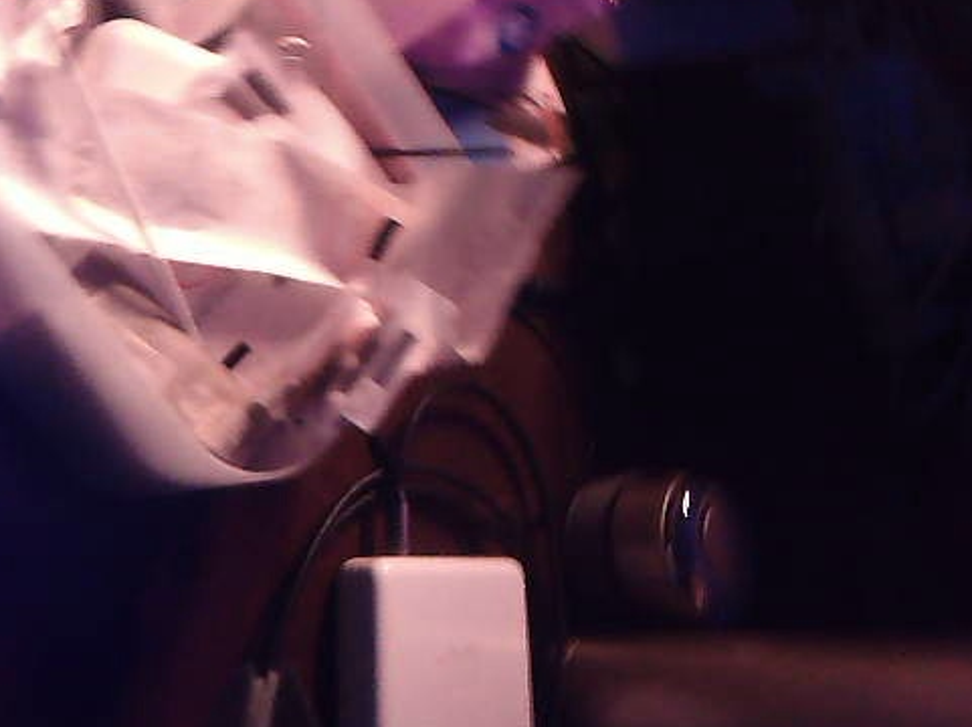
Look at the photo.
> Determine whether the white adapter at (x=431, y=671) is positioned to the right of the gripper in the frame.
yes
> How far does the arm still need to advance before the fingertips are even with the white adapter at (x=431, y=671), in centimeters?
approx. 16.4 cm
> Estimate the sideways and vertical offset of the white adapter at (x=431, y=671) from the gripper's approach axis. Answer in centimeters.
right 3.5 cm, then down 20.7 cm
